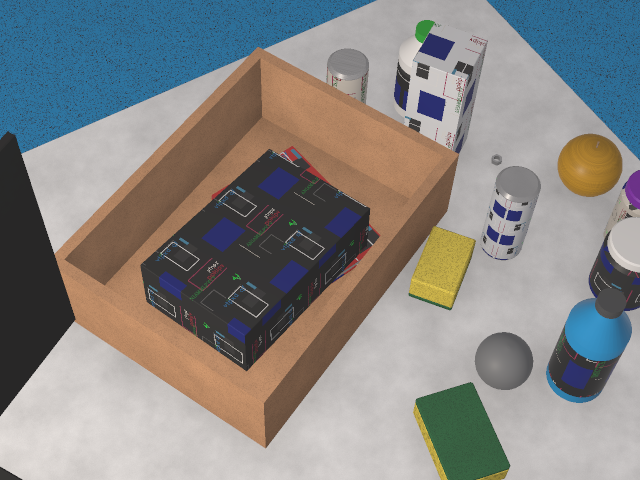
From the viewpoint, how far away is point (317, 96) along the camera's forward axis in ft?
4.584

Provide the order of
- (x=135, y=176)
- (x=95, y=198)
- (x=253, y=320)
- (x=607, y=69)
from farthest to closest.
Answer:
(x=607, y=69), (x=95, y=198), (x=135, y=176), (x=253, y=320)

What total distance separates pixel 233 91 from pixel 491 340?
17.63 inches

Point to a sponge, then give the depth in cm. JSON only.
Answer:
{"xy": [441, 268], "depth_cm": 133.8}

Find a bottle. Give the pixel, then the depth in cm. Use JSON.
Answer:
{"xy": [589, 347], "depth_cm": 118.6}

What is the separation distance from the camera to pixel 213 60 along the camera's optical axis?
2.775 m

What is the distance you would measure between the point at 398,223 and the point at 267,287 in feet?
0.561

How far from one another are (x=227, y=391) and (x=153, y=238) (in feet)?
0.945

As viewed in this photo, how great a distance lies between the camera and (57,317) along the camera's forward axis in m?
1.129

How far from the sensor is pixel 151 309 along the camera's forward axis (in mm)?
1340

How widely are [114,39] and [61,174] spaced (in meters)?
1.431

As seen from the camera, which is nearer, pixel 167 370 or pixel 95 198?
pixel 167 370

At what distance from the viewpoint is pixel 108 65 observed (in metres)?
2.758

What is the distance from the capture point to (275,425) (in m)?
1.234

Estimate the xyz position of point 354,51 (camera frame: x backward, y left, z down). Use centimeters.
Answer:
(-140.2, -4.4, -23.9)

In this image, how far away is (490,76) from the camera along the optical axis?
156.3 centimetres

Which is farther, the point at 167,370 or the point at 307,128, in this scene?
the point at 307,128

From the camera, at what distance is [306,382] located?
4.119 feet

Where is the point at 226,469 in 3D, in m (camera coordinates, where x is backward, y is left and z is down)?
(-1.234, 0.104, 0.256)
